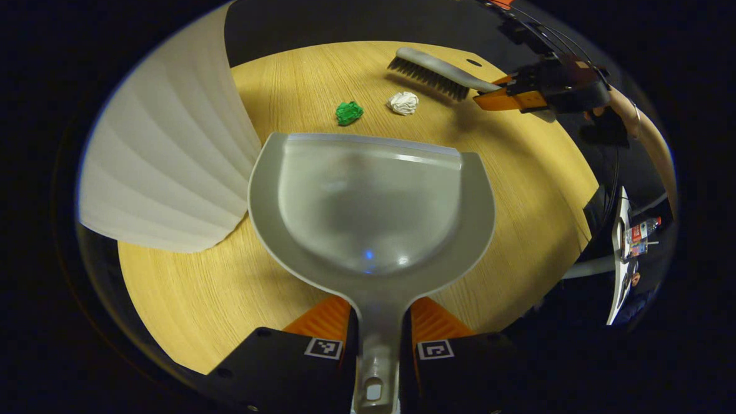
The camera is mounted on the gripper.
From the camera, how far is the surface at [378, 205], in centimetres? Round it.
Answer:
I'd estimate 16 centimetres.
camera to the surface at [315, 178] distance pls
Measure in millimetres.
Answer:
Looks like 164 millimetres.
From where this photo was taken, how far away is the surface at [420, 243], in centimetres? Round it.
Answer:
16 centimetres or so.
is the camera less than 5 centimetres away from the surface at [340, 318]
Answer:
No.
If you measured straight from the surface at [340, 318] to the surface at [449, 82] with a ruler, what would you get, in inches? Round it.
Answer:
Approximately 13 inches.
